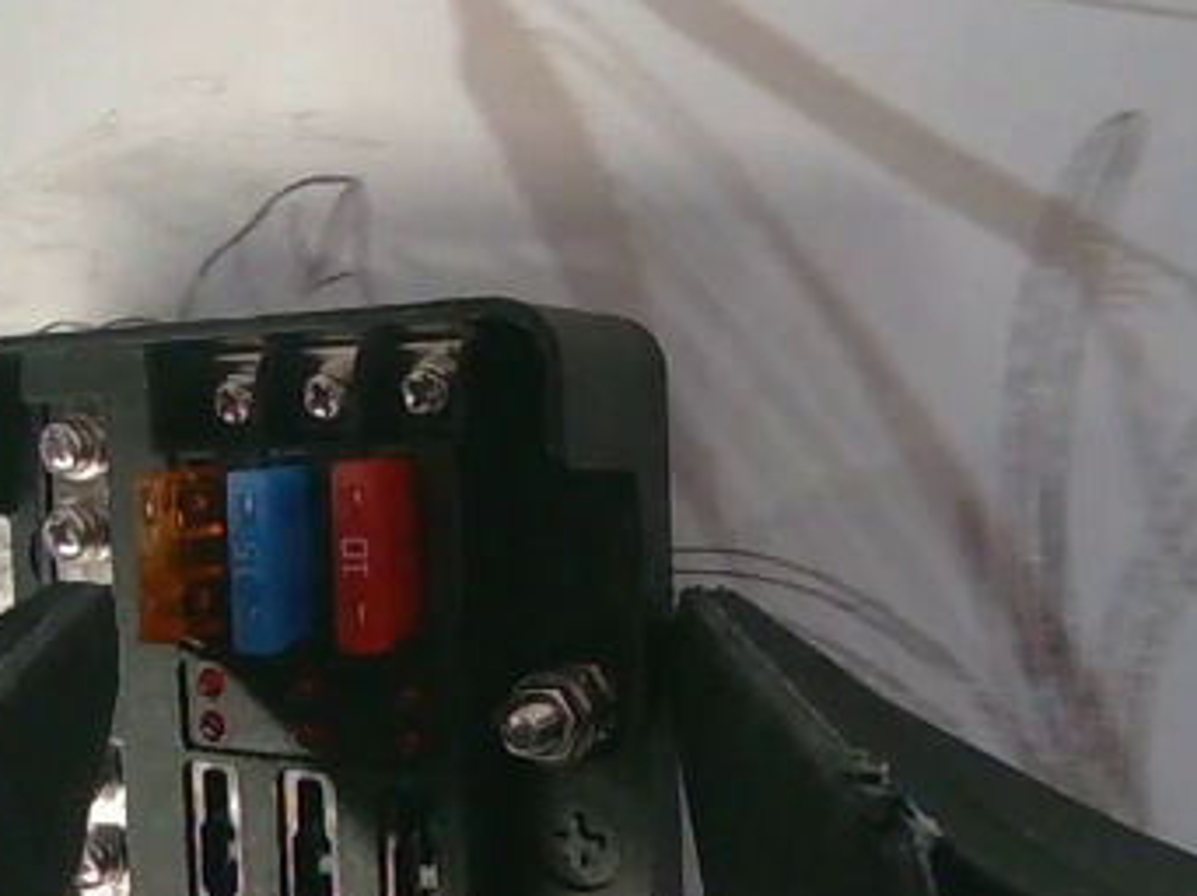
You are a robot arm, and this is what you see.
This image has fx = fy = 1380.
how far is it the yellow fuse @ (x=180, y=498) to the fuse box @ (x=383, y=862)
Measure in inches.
Roughly 1.7 in.
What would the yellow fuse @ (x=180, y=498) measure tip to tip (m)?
Roughly 0.018 m.
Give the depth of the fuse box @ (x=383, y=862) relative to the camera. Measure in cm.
Roughly 14.1 cm.
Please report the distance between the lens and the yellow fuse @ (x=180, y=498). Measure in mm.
Roughly 148 mm.
